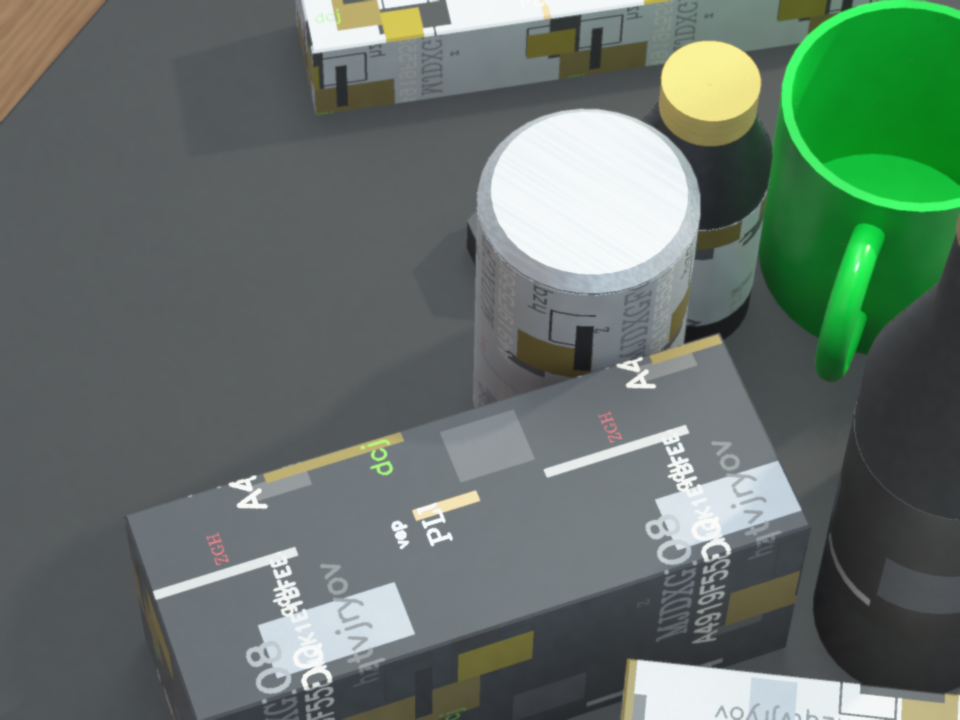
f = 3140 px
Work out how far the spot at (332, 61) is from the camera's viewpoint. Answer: About 106.5 centimetres.
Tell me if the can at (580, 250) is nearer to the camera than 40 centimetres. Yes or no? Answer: No.
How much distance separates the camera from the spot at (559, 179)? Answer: Roughly 92.9 centimetres.
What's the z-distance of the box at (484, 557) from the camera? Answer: 90.9 centimetres.
